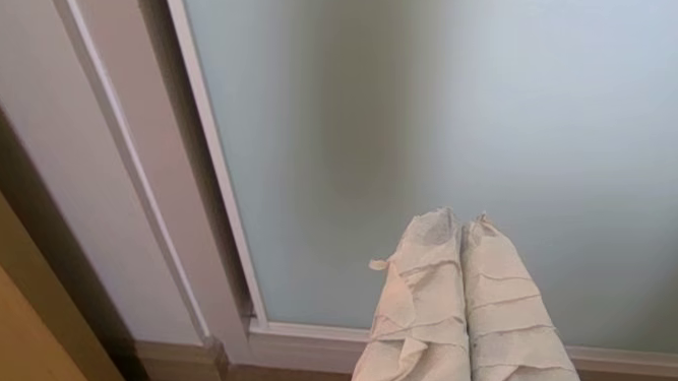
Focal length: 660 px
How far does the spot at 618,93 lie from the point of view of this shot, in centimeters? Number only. 50.4
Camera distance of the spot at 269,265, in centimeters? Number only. 72.5
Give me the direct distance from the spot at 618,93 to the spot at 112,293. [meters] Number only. 0.549
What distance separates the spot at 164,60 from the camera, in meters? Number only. 0.526
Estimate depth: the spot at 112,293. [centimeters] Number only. 73.4
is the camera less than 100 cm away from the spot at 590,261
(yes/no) yes
